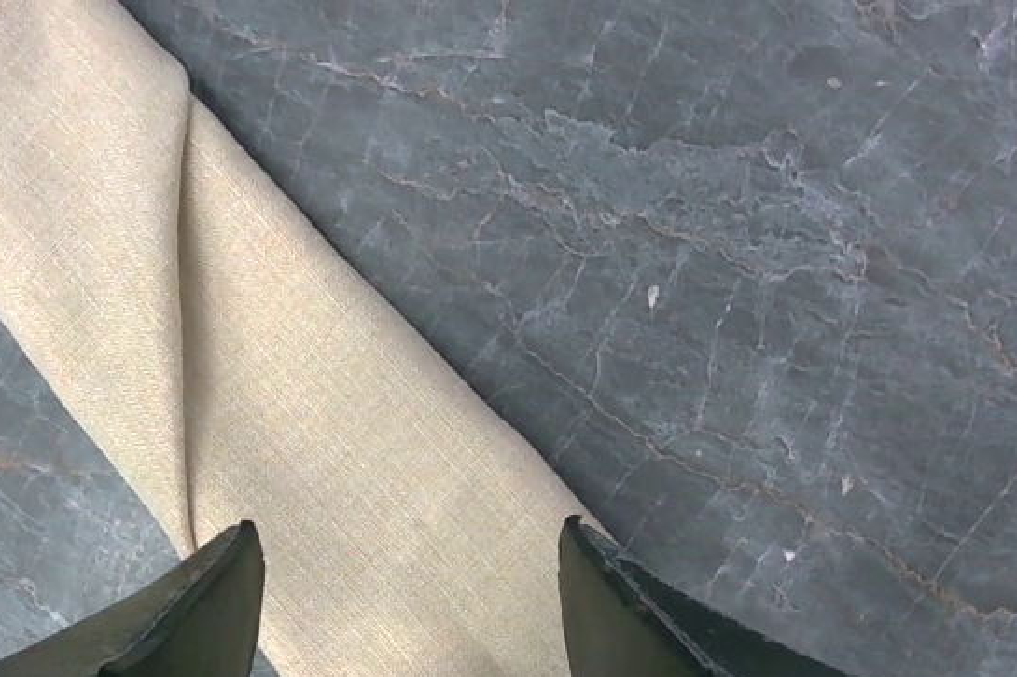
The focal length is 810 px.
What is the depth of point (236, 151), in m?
0.221
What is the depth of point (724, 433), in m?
0.222
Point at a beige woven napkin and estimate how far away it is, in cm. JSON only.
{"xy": [275, 411], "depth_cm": 22.3}
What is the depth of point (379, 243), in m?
0.235
